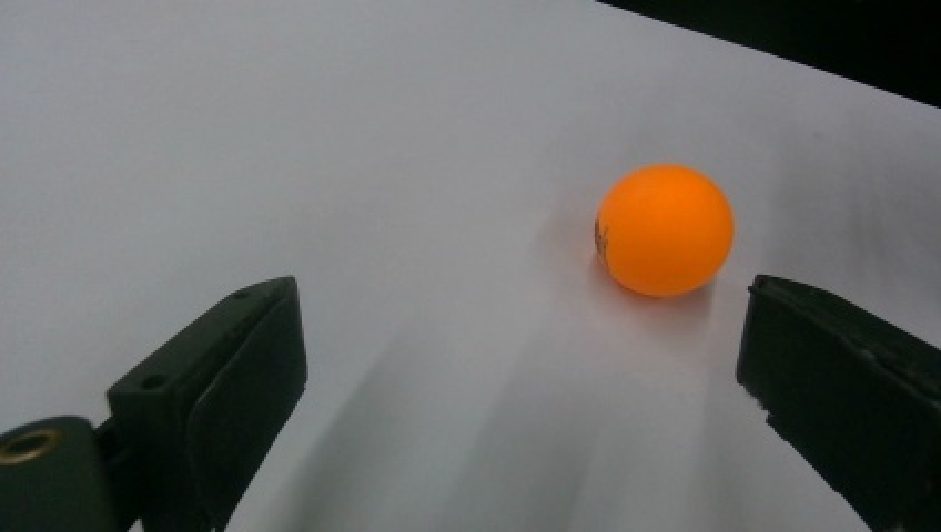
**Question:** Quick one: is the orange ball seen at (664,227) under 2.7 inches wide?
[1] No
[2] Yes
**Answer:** 2

